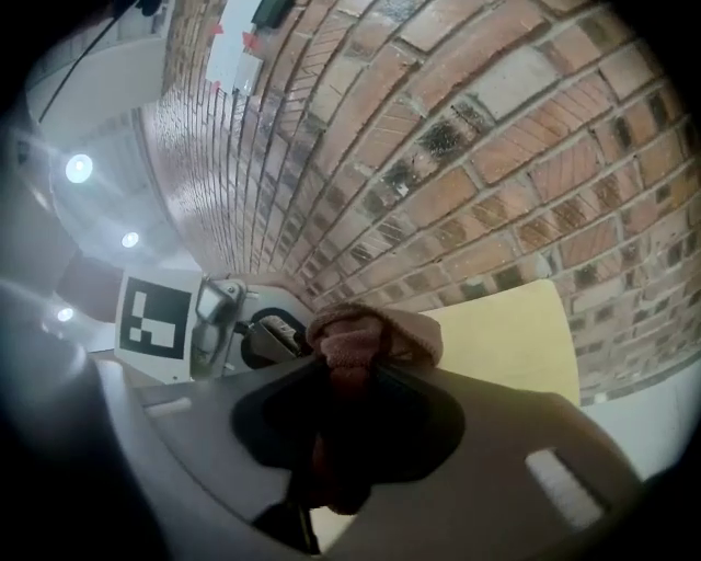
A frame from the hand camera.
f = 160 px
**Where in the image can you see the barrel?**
This photo doesn't show any barrel.

